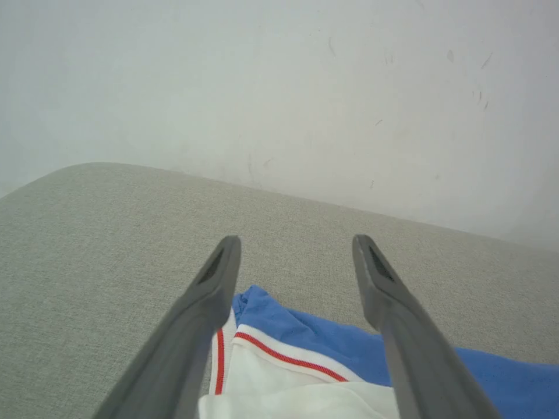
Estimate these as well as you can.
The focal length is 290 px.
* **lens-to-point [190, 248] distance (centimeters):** 32
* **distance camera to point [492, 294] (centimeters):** 31
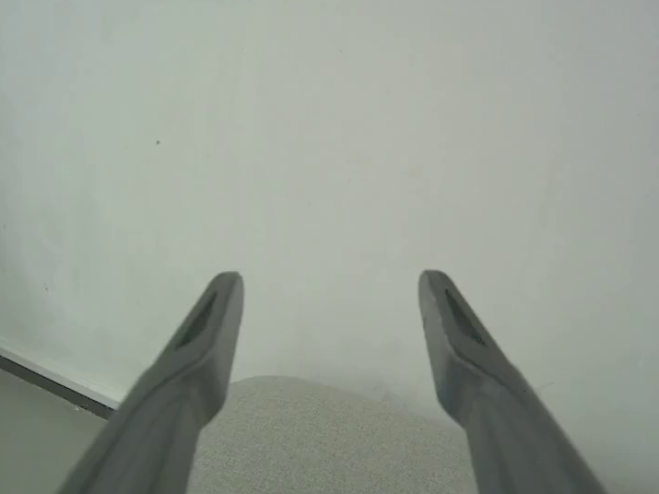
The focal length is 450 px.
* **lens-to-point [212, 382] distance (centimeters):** 8
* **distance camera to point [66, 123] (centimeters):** 73
